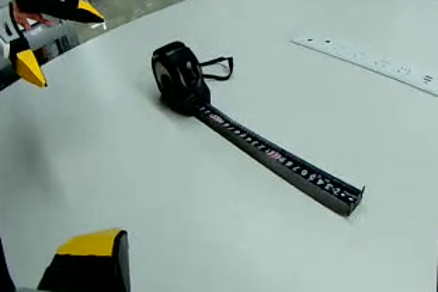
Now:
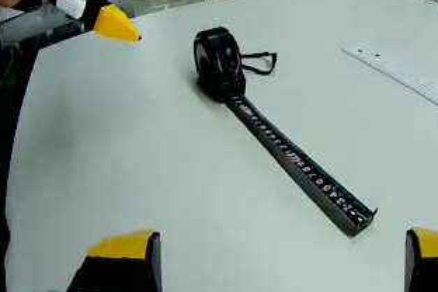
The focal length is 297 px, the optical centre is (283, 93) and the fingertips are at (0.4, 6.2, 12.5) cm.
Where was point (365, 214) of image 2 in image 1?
[355, 194]
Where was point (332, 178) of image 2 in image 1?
[315, 168]
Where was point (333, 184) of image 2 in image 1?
[318, 173]
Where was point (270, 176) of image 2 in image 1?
[251, 175]
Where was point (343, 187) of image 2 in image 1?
[328, 173]
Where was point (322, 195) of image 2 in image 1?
[310, 185]
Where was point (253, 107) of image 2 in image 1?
[222, 114]
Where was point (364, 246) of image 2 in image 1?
[359, 224]
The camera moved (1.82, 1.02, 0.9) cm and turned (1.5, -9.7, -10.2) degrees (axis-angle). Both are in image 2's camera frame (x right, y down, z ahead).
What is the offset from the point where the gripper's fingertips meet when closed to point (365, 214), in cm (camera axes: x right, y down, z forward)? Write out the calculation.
In image 1: (355, 194)
Lens distortion: too large to triangulate
Depth ≈ 23.5 cm
Right of the camera ≈ 7.1 cm
Down from the camera ≈ 10.5 cm
Offset = (right, down, depth) - fingertips = (7.1, 10.5, 23.5) - (0.4, 6.2, 12.5) = (6.7, 4.3, 11.0) cm
Between the fingers? no
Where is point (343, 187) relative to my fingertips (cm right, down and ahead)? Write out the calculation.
In image 1: (328, 173)
Lens distortion: too large to triangulate
Depth ≈ 26.3 cm
Right of the camera ≈ 5.5 cm
Down from the camera ≈ 8.8 cm
Offset = (right, down, depth) - fingertips = (5.5, 8.8, 26.3) - (0.4, 6.2, 12.5) = (5.1, 2.6, 13.8) cm
Between the fingers? no
